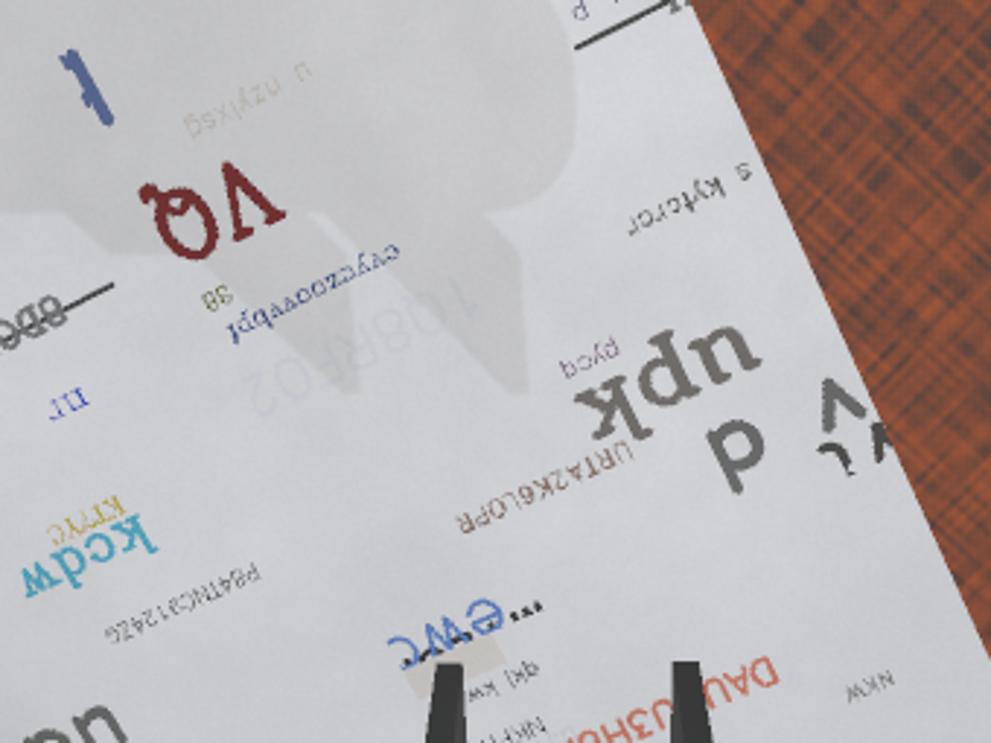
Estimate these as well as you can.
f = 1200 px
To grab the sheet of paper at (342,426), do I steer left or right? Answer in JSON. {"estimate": "left"}
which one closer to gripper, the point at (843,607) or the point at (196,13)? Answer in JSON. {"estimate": "point at (843,607)"}
